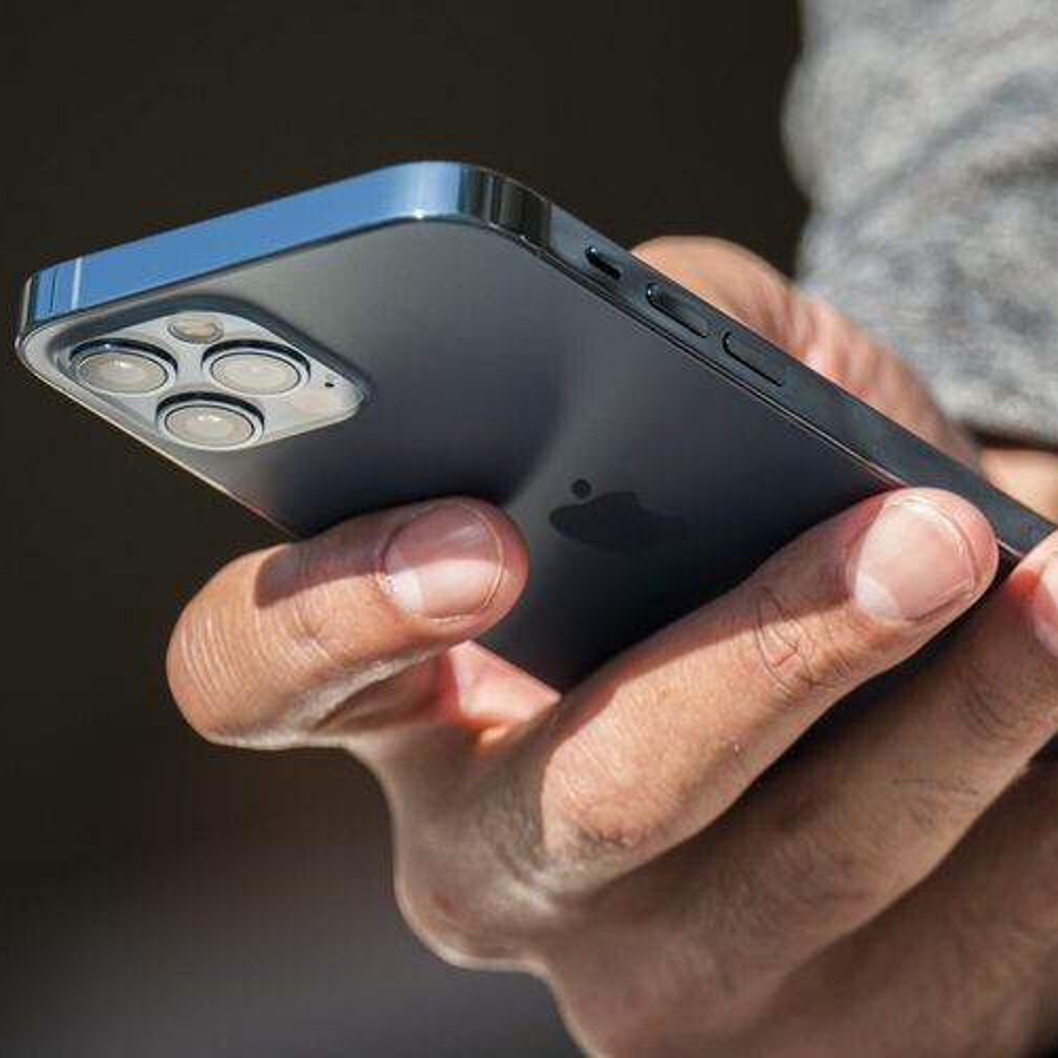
How long is the telephoto camera lens located at (210, 425) at its longest point?
Answer:
1.3cm
Say how far the telephoto camera lens located at (210, 425) is from the smartphone located at (507, 406).
(A) 4.1cm (B) 6.4cm
Answer:
(A) 4.1cm
